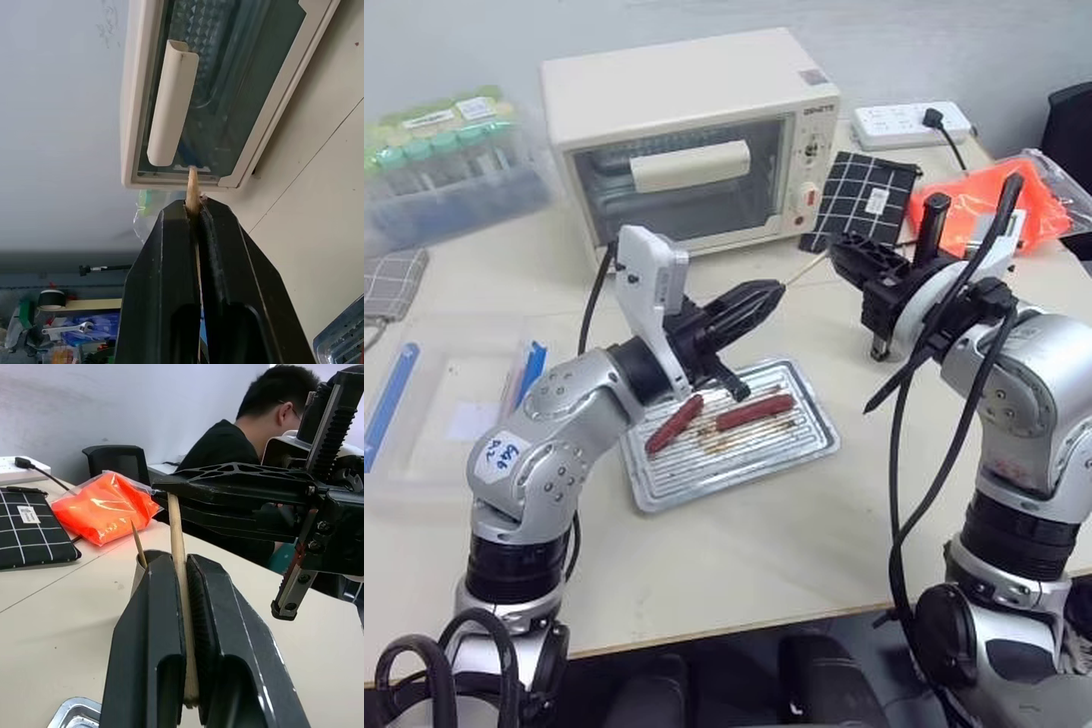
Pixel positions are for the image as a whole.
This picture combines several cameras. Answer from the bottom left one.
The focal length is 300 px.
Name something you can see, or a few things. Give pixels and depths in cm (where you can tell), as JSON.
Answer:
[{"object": "person", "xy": [251, 432], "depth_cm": 90.0}, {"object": "thin pale wooden skewer", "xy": [175, 538], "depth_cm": 11.0}, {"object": "steel cup", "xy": [139, 573]}, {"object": "spare stick", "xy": [136, 537]}]

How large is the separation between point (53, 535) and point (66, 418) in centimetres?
61.1

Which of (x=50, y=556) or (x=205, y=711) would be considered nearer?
(x=205, y=711)

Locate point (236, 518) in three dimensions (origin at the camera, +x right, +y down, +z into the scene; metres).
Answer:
(0.025, -0.013, 0.142)

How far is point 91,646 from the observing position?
29.4 cm

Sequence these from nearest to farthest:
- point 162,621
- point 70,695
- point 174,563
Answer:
1. point 162,621
2. point 174,563
3. point 70,695

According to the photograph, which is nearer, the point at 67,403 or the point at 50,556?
the point at 50,556

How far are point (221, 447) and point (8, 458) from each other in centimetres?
54.4

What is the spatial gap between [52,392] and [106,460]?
0.849 ft

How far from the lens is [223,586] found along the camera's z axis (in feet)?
0.25

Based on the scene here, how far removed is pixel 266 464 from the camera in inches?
8.08

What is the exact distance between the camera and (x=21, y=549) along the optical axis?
0.38 m

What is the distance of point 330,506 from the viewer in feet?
0.42

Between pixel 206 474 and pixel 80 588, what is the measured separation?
0.29 m

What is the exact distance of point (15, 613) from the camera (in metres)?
0.30

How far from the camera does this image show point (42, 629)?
292 millimetres

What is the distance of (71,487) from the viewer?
720 mm

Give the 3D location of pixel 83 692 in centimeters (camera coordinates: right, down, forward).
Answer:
(-8.3, 12.4, 24.4)
